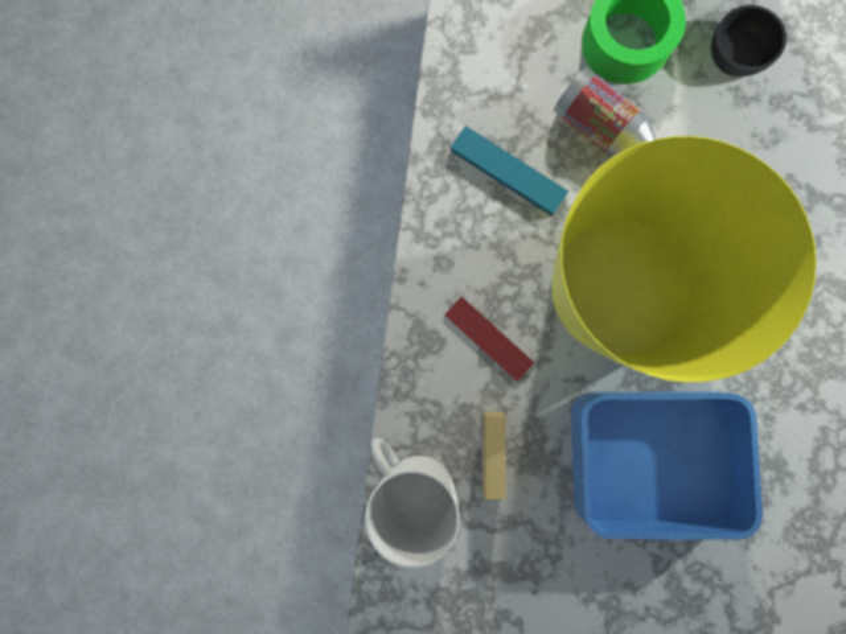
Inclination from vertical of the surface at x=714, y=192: 8°
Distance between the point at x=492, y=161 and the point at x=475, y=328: 20.5 centimetres
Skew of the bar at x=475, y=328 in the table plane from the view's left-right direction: 43°
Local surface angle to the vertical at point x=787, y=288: 7°
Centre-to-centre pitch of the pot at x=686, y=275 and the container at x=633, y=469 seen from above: 20.5 centimetres
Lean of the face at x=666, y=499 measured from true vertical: 90°
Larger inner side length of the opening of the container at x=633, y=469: 17.5 centimetres
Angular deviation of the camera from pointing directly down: 6°
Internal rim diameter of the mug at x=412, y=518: 8.9 centimetres
